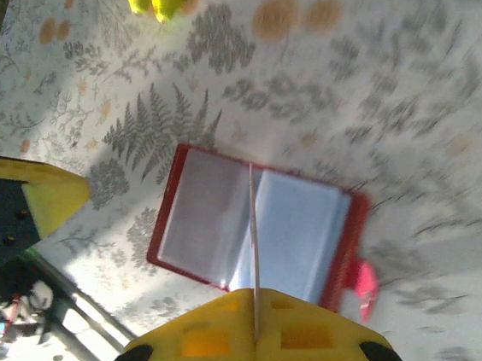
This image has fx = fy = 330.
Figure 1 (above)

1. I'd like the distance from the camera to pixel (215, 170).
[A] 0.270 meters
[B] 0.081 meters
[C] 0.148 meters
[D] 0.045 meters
[A] 0.270 meters
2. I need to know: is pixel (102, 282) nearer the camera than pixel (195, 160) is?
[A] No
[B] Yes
[A] No
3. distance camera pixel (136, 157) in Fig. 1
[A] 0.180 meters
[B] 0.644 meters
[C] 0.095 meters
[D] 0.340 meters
[D] 0.340 meters
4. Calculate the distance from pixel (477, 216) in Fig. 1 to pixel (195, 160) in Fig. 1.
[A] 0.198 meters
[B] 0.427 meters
[A] 0.198 meters
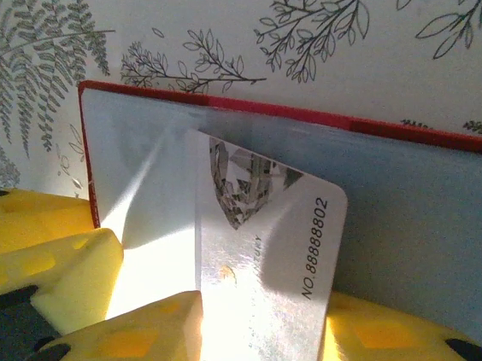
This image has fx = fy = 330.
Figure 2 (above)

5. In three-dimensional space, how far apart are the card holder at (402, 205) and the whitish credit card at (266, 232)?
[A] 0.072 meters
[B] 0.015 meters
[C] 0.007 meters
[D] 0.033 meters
[D] 0.033 meters
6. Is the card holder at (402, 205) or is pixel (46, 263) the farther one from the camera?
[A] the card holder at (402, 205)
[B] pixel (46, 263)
[B] pixel (46, 263)
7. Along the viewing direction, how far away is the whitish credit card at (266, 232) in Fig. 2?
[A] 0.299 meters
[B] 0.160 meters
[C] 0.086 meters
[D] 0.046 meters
[C] 0.086 meters
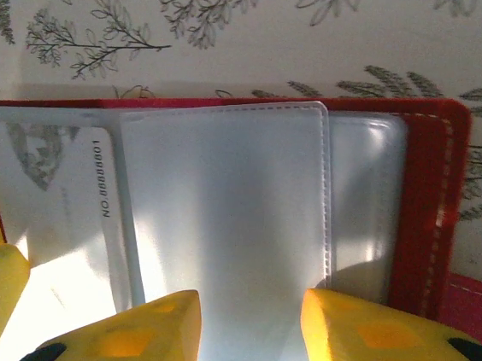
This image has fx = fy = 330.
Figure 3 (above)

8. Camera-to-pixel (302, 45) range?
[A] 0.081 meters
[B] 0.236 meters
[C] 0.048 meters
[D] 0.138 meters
[A] 0.081 meters
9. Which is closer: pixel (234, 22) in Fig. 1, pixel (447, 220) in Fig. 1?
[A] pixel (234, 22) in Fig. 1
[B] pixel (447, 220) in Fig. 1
[B] pixel (447, 220) in Fig. 1
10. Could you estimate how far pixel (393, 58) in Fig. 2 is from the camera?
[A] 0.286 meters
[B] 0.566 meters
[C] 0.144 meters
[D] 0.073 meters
[D] 0.073 meters
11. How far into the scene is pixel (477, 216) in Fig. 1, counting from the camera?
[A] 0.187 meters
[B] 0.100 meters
[A] 0.187 meters
